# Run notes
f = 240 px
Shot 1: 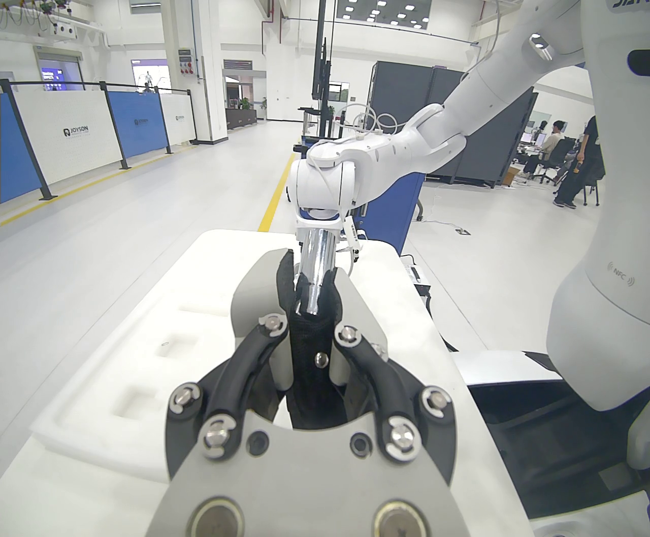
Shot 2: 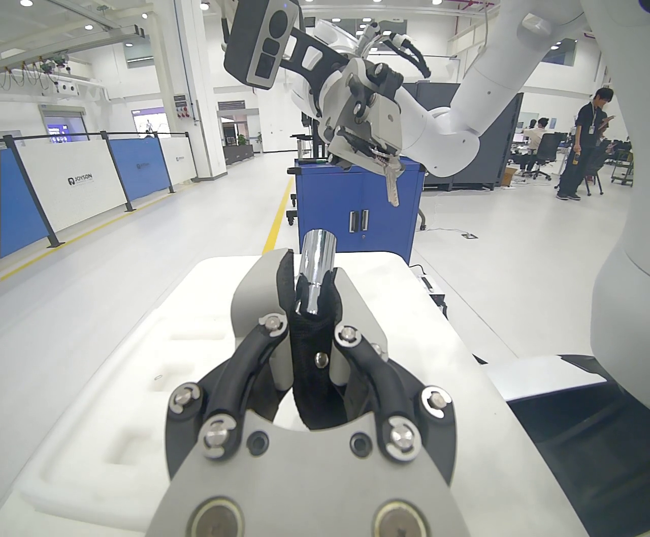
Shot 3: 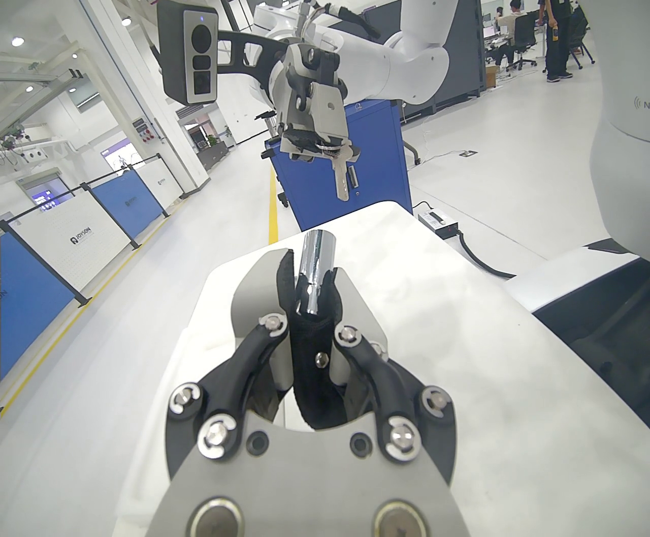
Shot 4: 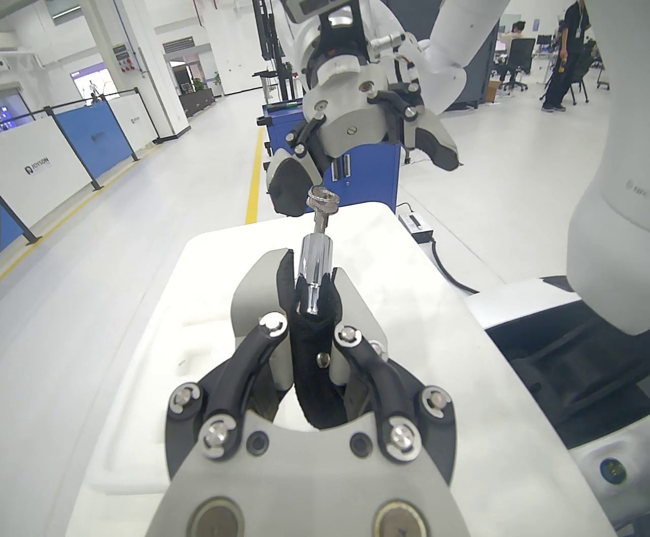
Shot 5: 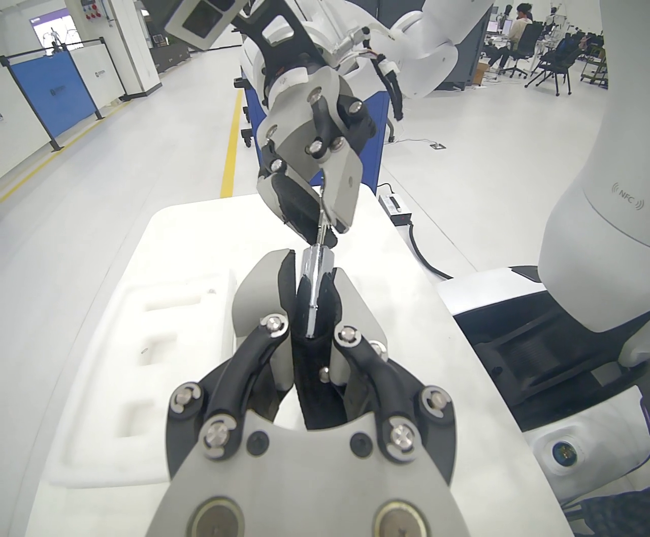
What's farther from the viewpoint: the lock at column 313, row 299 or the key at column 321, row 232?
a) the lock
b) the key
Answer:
b) the key
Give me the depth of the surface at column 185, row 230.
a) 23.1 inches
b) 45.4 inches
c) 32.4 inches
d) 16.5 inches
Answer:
a) 23.1 inches
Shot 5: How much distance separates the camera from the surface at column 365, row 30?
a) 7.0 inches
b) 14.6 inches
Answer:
a) 7.0 inches
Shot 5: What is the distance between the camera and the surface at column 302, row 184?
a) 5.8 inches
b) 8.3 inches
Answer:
a) 5.8 inches
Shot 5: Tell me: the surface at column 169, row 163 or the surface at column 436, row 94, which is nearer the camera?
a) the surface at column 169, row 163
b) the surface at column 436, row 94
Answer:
a) the surface at column 169, row 163
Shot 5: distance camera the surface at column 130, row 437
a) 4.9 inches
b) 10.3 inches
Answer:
b) 10.3 inches
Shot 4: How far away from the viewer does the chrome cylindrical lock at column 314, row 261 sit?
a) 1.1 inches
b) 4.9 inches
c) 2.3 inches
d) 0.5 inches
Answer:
b) 4.9 inches
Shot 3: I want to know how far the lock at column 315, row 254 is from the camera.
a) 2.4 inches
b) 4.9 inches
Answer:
b) 4.9 inches
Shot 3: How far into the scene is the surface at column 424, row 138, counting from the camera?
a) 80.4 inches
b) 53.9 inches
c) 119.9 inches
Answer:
c) 119.9 inches
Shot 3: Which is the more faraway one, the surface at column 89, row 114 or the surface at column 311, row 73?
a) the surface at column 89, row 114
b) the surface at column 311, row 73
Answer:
a) the surface at column 89, row 114
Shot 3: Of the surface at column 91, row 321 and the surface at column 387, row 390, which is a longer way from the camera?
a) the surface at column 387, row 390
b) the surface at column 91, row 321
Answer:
b) the surface at column 91, row 321
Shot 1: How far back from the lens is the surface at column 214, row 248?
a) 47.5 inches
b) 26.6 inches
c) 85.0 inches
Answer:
b) 26.6 inches
